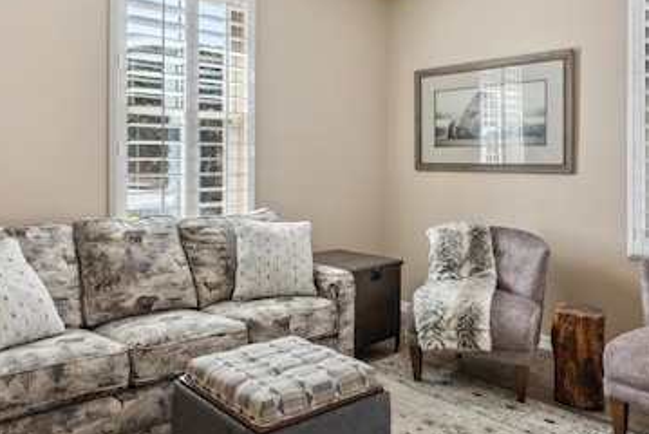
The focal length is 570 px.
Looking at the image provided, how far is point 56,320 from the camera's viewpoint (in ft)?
8.68

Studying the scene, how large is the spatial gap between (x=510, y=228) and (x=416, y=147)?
1273 mm

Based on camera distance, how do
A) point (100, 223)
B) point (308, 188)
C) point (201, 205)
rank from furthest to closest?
point (308, 188) > point (201, 205) > point (100, 223)

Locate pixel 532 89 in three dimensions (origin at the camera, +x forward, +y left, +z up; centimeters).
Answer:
(417, -153, 95)

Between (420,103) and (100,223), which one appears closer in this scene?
(100,223)

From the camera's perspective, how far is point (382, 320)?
4043mm

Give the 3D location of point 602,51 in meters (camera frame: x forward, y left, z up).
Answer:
(3.80, -1.87, 1.12)

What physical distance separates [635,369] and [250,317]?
1860 mm

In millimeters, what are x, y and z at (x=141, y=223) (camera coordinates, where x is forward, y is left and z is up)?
(3280, 1052, -29)

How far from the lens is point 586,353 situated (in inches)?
126

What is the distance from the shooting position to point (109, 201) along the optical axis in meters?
3.45

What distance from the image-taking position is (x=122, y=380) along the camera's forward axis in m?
2.51

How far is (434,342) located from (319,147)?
74.7 inches

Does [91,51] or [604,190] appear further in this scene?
[604,190]

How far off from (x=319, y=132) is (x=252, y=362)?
268cm

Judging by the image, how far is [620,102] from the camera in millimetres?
3752

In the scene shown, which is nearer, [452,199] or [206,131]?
[206,131]

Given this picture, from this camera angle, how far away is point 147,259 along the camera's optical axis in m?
3.16

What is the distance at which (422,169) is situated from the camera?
16.2 ft

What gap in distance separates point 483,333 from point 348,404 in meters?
1.44

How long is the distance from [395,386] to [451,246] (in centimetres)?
96

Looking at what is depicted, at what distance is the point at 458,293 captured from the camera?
348 cm

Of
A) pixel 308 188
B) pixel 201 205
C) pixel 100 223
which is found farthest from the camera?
pixel 308 188
